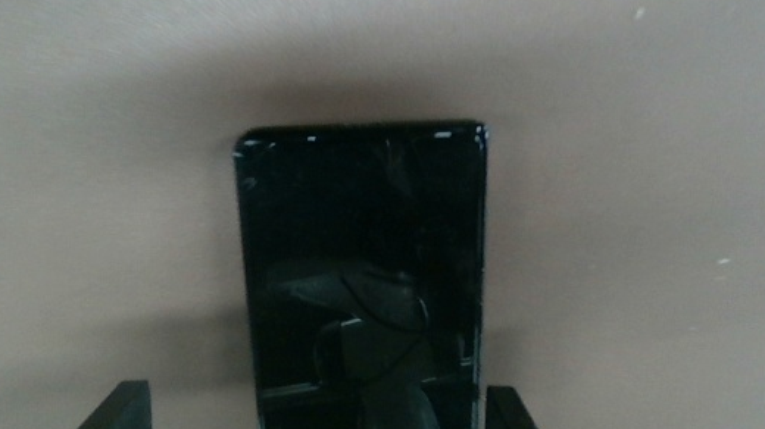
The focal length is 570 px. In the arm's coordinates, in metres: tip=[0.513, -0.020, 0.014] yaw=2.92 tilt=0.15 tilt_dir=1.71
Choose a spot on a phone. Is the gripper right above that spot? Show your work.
Phone: pixel (362, 218)
Going straight down, the gripper lands at: (323, 398)
Offset right in the image ≈ 0.011 m
Offset up in the image ≈ 0.054 m
Image right, in the arm's axes = (cos(yaw), sin(yaw)) = (cos(2.92), sin(2.92)) = (-0.976, 0.220)
Image up, in the arm's axes = (-sin(yaw), cos(yaw)) = (-0.220, -0.976)
Move = offset right × image right + offset up × image up = 0.011 × (-0.976, 0.220) + 0.054 × (-0.220, -0.976) = (-0.023, -0.050) m
Target = tip + move = (0.513, -0.020) + (-0.023, -0.050) = (0.490, -0.070) m
Length of the move = √((-0.023)² + (-0.050)²) = 0.055 m
Lined up (within 0.02 m)? 0.055 ≥ 0.02, so no
